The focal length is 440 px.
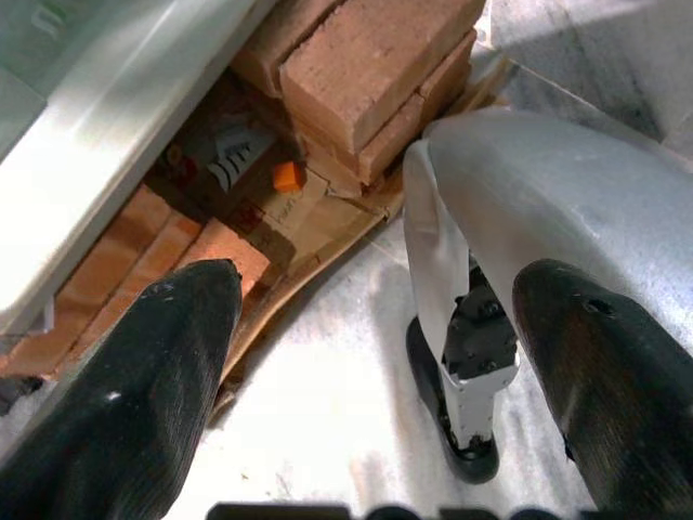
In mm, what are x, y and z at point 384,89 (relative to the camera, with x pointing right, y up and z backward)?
(31, 151, -390)

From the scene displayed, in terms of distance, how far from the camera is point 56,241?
325 millimetres

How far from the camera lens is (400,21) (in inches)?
15.70

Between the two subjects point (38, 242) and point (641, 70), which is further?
point (641, 70)

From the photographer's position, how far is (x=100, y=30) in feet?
1.16

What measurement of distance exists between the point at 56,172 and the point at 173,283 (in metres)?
0.32

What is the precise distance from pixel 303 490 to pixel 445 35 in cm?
53.2

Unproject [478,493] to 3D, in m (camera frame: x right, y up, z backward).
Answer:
(0.154, -0.282, -0.529)

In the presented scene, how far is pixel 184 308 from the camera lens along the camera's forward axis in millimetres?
72

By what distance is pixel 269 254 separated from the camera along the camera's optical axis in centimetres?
56.4

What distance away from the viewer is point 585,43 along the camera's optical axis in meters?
0.62

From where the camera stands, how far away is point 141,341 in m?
0.06

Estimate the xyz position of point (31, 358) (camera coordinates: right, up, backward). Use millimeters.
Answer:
(-284, -88, -390)

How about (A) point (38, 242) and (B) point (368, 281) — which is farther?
(B) point (368, 281)

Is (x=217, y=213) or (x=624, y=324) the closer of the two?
(x=624, y=324)

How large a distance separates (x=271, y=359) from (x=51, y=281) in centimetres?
28.6

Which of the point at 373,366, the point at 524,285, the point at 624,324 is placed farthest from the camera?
the point at 373,366

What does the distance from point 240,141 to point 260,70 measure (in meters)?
0.20

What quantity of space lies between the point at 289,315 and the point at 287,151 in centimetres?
21.8

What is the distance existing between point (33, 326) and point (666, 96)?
30.63 inches

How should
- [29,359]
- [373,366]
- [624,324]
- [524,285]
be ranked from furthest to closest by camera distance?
1. [373,366]
2. [29,359]
3. [524,285]
4. [624,324]

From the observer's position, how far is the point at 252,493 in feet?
1.78

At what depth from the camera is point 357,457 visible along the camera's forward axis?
54.2cm
